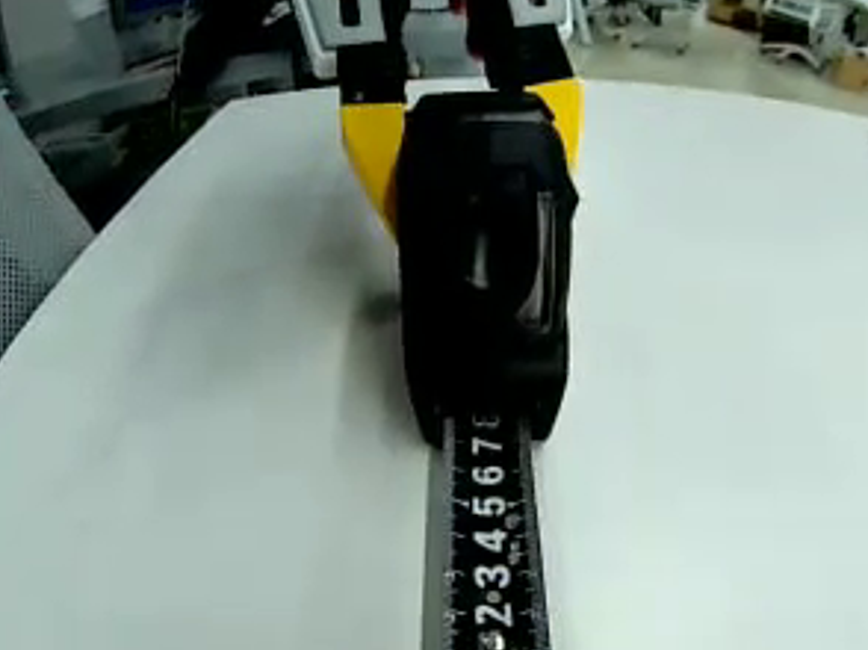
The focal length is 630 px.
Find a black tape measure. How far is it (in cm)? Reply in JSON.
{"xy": [494, 645], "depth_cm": 11.8}
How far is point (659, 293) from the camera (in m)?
0.240
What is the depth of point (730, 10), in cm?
369.7
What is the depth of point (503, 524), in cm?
14.3
